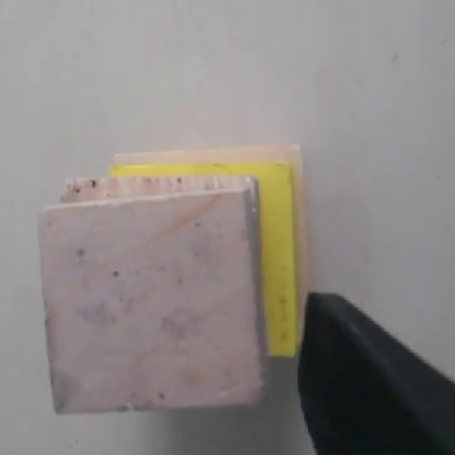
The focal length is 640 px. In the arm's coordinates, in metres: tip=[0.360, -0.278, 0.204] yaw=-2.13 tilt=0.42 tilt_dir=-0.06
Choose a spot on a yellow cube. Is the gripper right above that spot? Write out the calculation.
Yellow cube: at (282, 261)
Going straight down, the gripper lands at: (149, 337)
Offset right in the image ≈ 0.025 m
Offset up in the image ≈ 0.004 m
Image right, in the arm's axes = (cos(yaw), sin(yaw)) = (cos(-2.13), sin(-2.13)) = (-0.531, -0.848)
Image up, in the arm's axes = (-sin(yaw), cos(yaw)) = (0.848, -0.531)
Move = offset right × image right + offset up × image up = 0.025 × (-0.531, -0.848) + 0.004 × (0.848, -0.531) = (-0.010, -0.023) m
Target = tip + move = (0.360, -0.278) + (-0.010, -0.023) = (0.350, -0.301) m
Length of the move = √((-0.010)² + (-0.023)²) = 0.025 m
Lined up (within 0.02 m)? 0.025 ≥ 0.02, so no
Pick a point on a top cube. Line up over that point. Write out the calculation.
Top cube: at (155, 300)
Going straight down, the gripper lands at: (149, 337)
Offset right in the image ≈ 0.001 m
Offset up in the image ≈ 0.008 m
Image right, in the arm's axes = (cos(yaw), sin(yaw)) = (cos(-2.13), sin(-2.13)) = (-0.531, -0.848)
Image up, in the arm's axes = (-sin(yaw), cos(yaw)) = (0.848, -0.531)
Move = offset right × image right + offset up × image up = 0.001 × (-0.531, -0.848) + 0.008 × (0.848, -0.531) = (0.006, -0.005) m
Target = tip + move = (0.360, -0.278) + (0.006, -0.005) = (0.366, -0.283) m
Length of the move = √(0.006² + (-0.005)²) = 0.008 m
Already lined up (within 0.02 m)? 0.008 < 0.02, so yes
